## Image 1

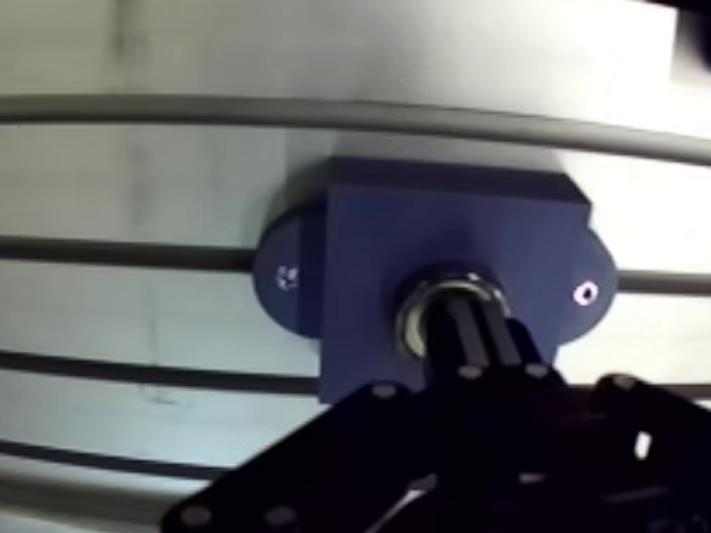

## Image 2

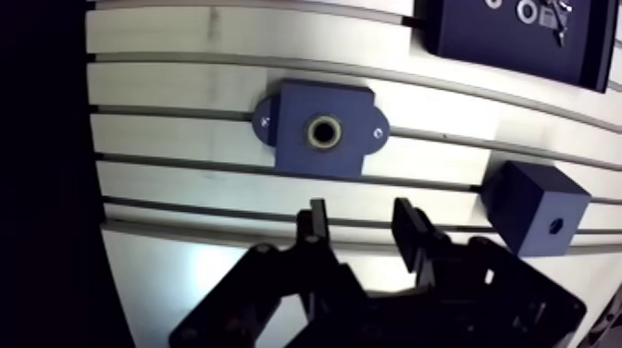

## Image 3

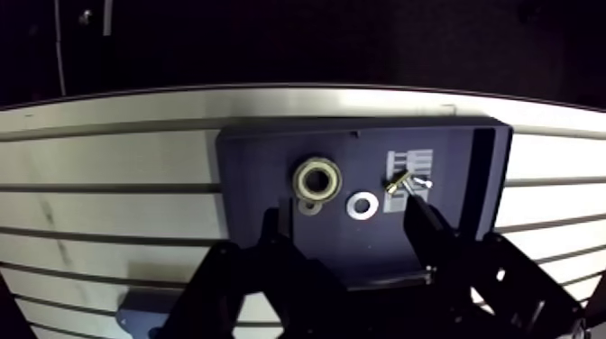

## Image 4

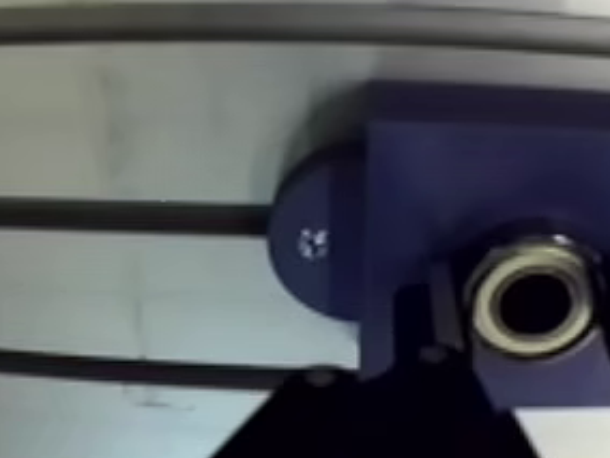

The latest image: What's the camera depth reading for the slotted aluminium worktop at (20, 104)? That's 19.2 centimeters.
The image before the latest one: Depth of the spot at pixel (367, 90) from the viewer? About 23.1 centimeters from the camera.
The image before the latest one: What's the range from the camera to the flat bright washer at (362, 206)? Approximately 25.8 centimeters.
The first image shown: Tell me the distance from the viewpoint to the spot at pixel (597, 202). 20.5 centimeters from the camera.
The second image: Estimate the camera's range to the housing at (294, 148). Approximately 29.1 centimeters.
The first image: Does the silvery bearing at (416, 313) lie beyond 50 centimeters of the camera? No
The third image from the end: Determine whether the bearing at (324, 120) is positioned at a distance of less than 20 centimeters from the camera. No
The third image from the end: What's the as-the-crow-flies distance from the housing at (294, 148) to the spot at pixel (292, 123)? I get 2.1 centimeters.
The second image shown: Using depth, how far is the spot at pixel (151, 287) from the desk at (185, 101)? They're about 22.7 centimeters apart.
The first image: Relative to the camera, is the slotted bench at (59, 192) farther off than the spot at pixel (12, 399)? No
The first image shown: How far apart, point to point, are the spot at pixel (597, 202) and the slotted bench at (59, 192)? 17.5 centimeters
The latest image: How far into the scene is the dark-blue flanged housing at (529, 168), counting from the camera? The depth is 16.5 centimeters.
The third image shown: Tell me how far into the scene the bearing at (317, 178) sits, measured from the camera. It's 24.6 centimeters away.
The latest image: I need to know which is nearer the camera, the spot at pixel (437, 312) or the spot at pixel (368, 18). It's the spot at pixel (437, 312).
